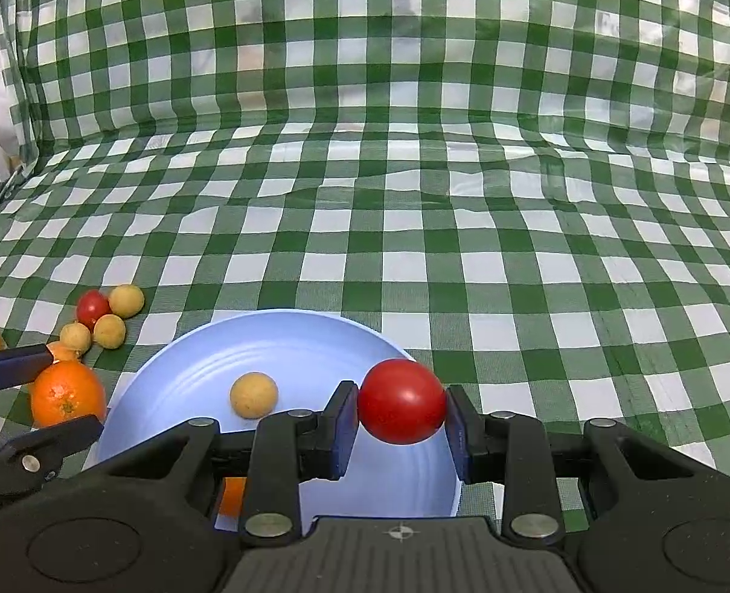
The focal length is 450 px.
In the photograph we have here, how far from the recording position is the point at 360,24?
460 millimetres

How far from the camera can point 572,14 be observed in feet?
1.384

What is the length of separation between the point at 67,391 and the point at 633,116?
638 mm

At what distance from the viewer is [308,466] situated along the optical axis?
3.73 inches

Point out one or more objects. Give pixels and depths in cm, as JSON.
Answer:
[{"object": "green checked cloth", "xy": [527, 276], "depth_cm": 34.1}, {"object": "held orange", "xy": [67, 394], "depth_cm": 15.9}, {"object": "red tomato", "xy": [401, 399], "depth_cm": 13.7}]

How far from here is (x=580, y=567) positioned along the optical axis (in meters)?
0.046

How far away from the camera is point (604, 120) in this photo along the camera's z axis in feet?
1.622

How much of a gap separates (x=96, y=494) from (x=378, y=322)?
0.864 feet

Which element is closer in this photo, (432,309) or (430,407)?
(430,407)

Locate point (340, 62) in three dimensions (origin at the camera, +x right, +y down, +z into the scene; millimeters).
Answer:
(-33, -278, 487)

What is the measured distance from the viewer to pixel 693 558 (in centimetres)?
4.0

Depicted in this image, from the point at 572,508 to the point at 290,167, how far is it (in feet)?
1.333

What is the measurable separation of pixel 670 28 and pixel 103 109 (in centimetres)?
76.9

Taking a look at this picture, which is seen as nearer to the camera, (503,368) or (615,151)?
(503,368)

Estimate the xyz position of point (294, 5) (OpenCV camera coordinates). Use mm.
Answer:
(-90, -340, 447)

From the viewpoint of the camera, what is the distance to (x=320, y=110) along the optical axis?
0.528 m

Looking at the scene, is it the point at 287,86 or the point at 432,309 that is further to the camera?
the point at 287,86

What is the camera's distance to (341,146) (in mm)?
475
